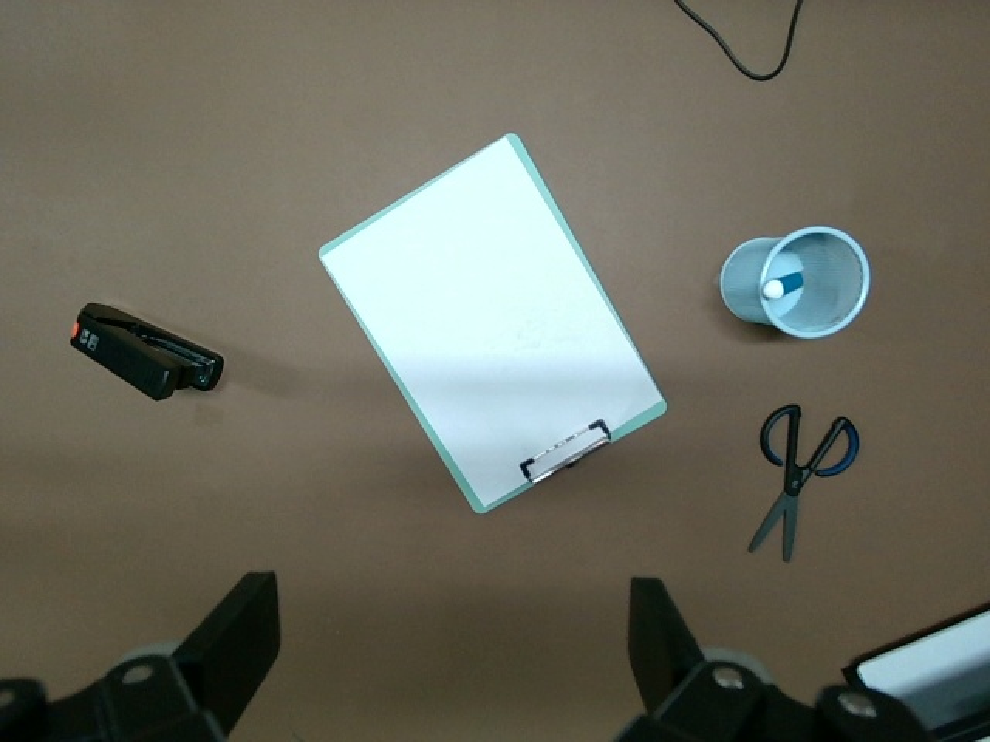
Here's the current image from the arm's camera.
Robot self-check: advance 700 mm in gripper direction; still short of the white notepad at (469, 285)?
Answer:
nope
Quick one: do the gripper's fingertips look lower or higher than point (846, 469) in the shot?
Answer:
The gripper's fingertips are lower in the shot.
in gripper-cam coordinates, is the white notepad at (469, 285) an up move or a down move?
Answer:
Looks like up.
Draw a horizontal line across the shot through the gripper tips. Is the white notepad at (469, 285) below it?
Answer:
Nope.
